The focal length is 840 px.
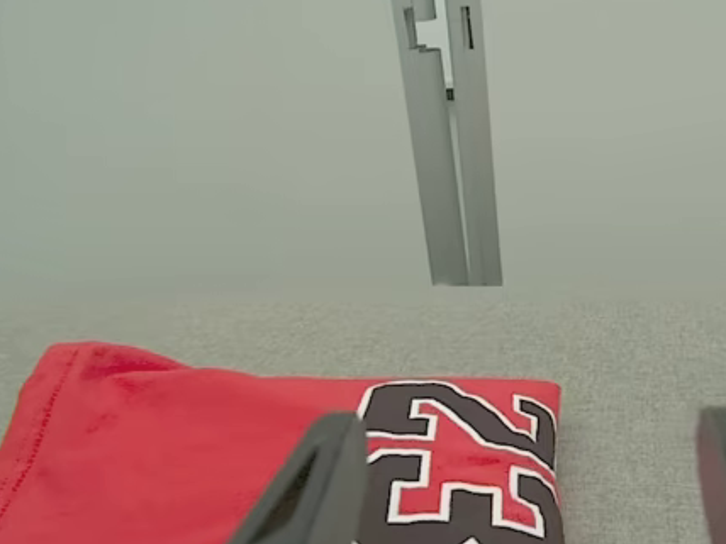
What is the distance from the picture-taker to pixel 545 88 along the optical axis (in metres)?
0.759

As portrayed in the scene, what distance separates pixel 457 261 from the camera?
86.0 centimetres

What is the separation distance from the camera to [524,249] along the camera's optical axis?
2.699 feet

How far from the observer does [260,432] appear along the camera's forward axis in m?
0.310

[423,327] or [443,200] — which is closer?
[423,327]

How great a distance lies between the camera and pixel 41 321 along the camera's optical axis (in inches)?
21.89

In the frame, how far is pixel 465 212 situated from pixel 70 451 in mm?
560

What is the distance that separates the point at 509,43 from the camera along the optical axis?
75.4 cm

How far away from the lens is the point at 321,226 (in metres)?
0.889

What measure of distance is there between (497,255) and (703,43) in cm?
27.0

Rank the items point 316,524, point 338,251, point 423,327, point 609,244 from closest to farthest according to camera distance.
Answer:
point 316,524 → point 423,327 → point 609,244 → point 338,251

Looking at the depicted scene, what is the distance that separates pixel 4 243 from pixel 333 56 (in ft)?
1.485

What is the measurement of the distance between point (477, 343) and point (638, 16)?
16.38 inches

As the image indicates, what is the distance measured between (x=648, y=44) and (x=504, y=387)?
1.627 ft

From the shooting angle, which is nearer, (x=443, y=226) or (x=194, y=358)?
(x=194, y=358)

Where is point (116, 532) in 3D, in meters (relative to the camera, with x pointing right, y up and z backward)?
(-0.080, -0.086, -0.284)

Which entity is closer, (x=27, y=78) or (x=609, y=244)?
(x=609, y=244)

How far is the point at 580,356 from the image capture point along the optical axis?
0.401 m

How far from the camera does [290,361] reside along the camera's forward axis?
0.441 meters

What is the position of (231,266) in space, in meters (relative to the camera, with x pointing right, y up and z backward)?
(-0.136, 0.003, -0.938)

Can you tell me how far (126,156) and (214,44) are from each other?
159 mm

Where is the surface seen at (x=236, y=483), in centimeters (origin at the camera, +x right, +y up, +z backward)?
(-4.2, -7.2, -29.0)

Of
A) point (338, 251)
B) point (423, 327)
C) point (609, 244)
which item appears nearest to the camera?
point (423, 327)
